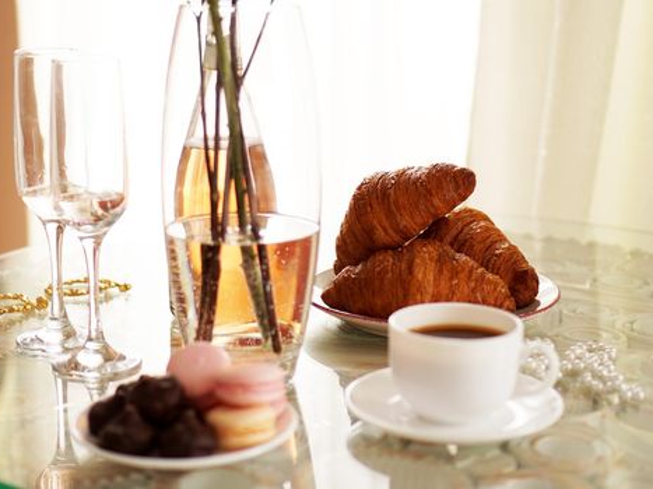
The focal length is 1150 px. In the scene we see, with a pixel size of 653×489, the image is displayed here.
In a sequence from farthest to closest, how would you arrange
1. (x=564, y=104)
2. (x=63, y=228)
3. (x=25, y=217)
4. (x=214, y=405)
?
(x=25, y=217)
(x=564, y=104)
(x=63, y=228)
(x=214, y=405)

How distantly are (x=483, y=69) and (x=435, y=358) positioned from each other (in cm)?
121

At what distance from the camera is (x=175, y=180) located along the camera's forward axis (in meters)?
1.00

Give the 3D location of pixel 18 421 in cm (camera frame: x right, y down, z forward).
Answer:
(-25, 14, 92)

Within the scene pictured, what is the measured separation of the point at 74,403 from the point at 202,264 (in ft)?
0.51

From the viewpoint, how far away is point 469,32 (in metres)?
2.02

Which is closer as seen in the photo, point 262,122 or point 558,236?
point 262,122

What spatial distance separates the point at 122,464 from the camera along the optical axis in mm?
815

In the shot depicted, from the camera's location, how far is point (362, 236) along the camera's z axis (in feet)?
3.82

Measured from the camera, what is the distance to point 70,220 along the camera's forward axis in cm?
104

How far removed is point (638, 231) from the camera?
154 centimetres

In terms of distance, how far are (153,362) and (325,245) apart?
1.44ft

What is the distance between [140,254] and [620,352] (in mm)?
635

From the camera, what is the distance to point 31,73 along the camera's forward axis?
103cm

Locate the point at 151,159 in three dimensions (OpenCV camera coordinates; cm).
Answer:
(-34, -16, 222)

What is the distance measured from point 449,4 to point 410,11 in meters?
0.07

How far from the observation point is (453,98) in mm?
2067

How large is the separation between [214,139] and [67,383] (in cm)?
25

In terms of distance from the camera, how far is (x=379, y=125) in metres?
2.10

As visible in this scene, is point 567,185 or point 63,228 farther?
point 567,185

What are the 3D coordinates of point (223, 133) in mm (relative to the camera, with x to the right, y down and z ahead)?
(-86, -93, 961)

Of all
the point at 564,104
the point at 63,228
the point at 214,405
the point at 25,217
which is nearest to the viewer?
the point at 214,405

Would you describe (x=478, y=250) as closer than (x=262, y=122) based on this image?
No
